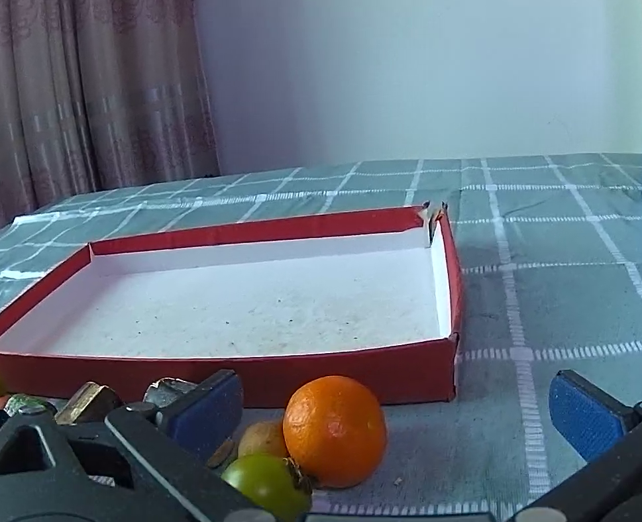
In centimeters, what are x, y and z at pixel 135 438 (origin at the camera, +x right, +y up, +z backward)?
(-3.4, -3.1, -8.0)

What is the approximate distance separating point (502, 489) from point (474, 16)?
1080 mm

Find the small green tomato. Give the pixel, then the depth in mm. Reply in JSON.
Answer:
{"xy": [267, 482], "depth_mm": 158}

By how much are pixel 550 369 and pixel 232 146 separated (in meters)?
1.364

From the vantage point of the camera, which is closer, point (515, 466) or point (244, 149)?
point (515, 466)

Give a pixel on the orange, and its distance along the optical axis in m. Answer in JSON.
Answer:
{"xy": [336, 430], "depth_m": 0.174}

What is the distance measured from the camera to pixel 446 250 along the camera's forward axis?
31.1 cm

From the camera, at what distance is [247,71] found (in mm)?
1344

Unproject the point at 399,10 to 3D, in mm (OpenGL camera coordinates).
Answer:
(172, 600, -1072)

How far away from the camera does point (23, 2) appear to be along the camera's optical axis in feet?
2.758

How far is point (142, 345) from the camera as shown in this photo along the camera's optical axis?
0.311 m

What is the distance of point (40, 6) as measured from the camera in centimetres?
87.2

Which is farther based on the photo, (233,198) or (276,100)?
(276,100)

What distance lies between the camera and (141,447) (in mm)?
77

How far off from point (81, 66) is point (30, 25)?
0.677 feet

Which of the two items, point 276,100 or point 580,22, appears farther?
point 276,100

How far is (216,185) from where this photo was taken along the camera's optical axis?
0.721 m

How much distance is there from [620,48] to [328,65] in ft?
2.365

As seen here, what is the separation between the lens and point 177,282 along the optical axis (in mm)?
398
